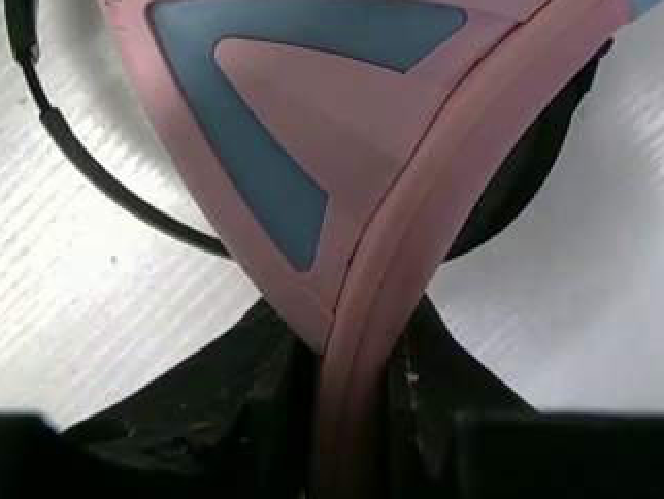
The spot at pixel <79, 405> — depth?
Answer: 10.8in
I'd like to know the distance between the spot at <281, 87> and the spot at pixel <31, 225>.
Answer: 7.4in
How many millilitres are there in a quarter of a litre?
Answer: There are 250 millilitres in a quarter of a litre.
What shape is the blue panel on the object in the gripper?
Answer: The blue panel is shaped like an angular V.
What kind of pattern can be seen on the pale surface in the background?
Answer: Fine streaks like wood grain
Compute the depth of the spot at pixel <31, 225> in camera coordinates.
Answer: 10.2in
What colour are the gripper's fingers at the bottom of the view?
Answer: The gripper's fingers are black.
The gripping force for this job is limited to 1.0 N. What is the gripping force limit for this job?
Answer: The gripping force limit is 1.0 N.
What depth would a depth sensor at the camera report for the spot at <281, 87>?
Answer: 3.7in
